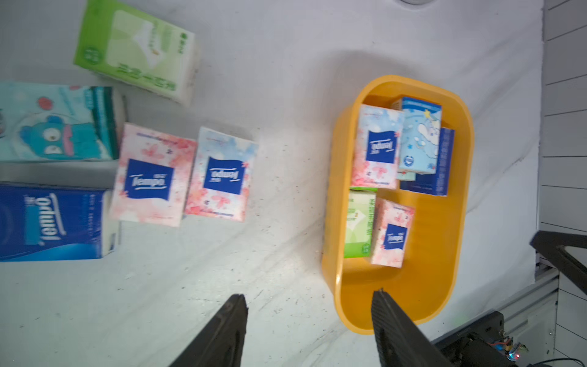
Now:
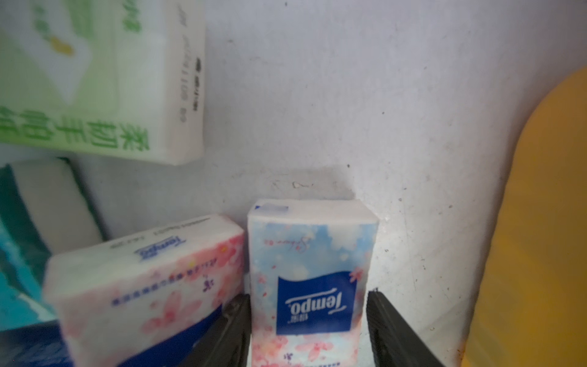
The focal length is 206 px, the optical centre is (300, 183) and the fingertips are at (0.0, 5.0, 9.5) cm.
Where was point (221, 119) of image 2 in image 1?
[200, 94]
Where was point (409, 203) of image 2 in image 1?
[288, 153]
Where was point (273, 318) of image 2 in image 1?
[202, 177]
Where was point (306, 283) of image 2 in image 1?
[221, 162]
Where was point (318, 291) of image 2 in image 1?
[226, 167]
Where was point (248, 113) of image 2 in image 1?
[213, 95]
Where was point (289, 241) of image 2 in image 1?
[217, 140]
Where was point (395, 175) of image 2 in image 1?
[281, 138]
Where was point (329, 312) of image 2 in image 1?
[230, 180]
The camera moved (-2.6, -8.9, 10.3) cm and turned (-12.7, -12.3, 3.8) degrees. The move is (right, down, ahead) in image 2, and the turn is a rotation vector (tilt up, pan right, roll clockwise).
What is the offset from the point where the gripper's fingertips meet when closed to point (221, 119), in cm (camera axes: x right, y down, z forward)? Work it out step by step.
In image 1: (200, 94)
Lens distortion: small, but non-square pixels can throw off triangulation
Depth ≈ 8.3 cm
Right of the camera ≈ -3.2 cm
Down from the camera ≈ -2.4 cm
From the fingertips = (right, down, depth) - fingertips = (-3.2, -2.4, 8.3) - (0.0, 5.0, 9.5) = (-3.2, -7.4, -1.2) cm
Is that point where the fingertips would close? no
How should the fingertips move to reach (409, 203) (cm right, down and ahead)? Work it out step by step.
In image 1: (288, 153)
Lens distortion: small
With the camera's turn undone = (288, 153) rotated by (12.7, 12.3, -3.8) degrees = (330, 103)
Disparity in y = 103 - 203 = -100 px
Pixels from centre = 103 - 183 = -80 px
Depth = (focal length · move down - pixels from centre · move ahead) / disparity = (206 · (-8.9) - (-80) · 10.3) / (-100) = (-1833.4 - (-824)) / (-100) = -1009.4 / (-100) = 10.1 cm
Right of the camera = (x - centre x) · depth / focal length = (409 - 300) · 10.1 / 206 = 5.3 cm
Down from the camera = (y - centre y) · depth / focal length = (203 - 183) · 10.1 / 206 = 1.0 cm
From the fingertips = (right, down, depth) - fingertips = (5.3, 1.0, 10.1) - (0.0, 5.0, 9.5) = (5.3, -4.0, 0.6) cm
Is that point where the fingertips would close? no
